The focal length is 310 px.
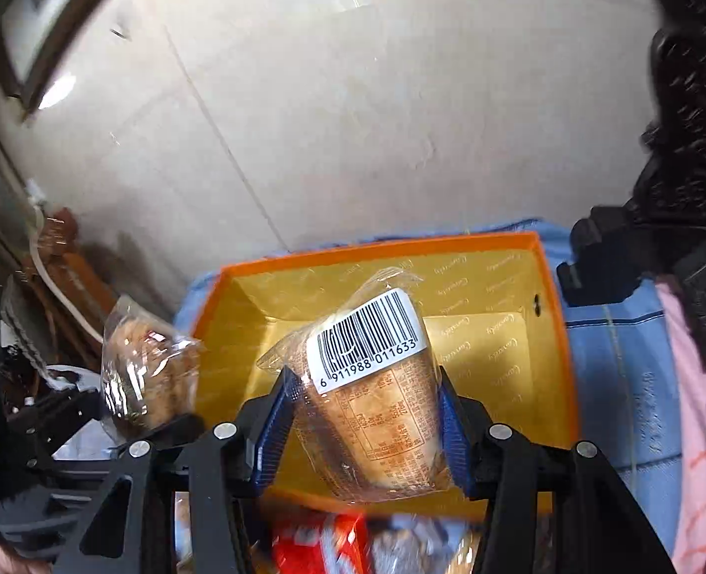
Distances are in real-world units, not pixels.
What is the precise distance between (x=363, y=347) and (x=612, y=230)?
26.2cm

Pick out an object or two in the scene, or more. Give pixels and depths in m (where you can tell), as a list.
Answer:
- paler wrapped pastry (383, 428): 0.097 m
- brown cake (150, 378)
- red packet (324, 558)
- white barcode label (371, 341): 0.103 m
- pink cloth (691, 403)
- box (555, 314): 0.178 m

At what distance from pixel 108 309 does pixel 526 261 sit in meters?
0.63

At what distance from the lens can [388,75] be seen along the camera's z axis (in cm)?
23.5

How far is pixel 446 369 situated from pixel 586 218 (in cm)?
21.3

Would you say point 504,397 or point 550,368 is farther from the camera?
point 504,397

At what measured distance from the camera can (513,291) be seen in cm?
28.1

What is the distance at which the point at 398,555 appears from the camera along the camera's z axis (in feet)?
0.52

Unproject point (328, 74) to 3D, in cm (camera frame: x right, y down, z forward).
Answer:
(-2.5, -20.6, 24.3)

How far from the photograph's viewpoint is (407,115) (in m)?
0.26

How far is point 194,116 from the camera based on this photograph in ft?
0.96

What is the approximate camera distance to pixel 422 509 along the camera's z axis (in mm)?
135

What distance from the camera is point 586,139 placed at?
22.1cm

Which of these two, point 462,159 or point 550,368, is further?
point 462,159

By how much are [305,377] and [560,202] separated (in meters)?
0.34

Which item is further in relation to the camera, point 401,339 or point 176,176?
point 176,176

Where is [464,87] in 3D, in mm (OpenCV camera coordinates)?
(101, -187, 227)

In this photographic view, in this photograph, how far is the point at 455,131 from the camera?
0.27m
